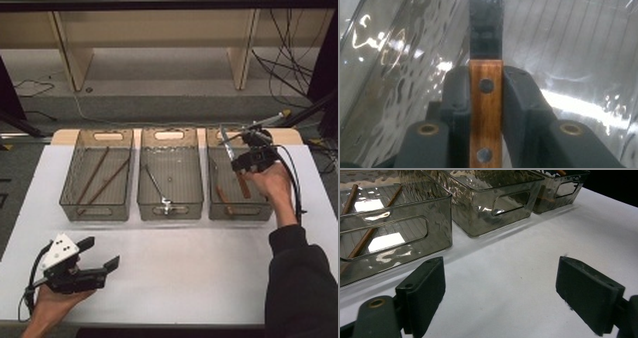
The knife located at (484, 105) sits 9 cm from the camera.
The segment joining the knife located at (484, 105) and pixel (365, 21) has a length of 10 cm.
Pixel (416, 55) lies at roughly 18 cm from the camera.
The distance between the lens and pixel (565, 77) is 20 cm.
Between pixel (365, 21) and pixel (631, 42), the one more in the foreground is pixel (365, 21).
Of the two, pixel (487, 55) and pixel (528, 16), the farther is pixel (528, 16).
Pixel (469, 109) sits 7 cm from the camera.
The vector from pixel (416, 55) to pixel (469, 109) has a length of 12 cm.
